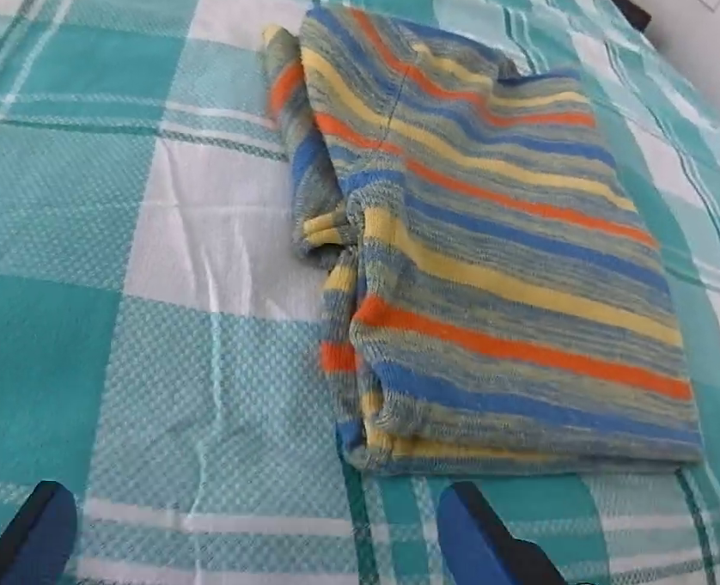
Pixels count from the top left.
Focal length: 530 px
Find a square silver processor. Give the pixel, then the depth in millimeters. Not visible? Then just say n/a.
n/a
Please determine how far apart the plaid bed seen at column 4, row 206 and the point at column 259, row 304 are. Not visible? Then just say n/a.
Roughly 100 mm.
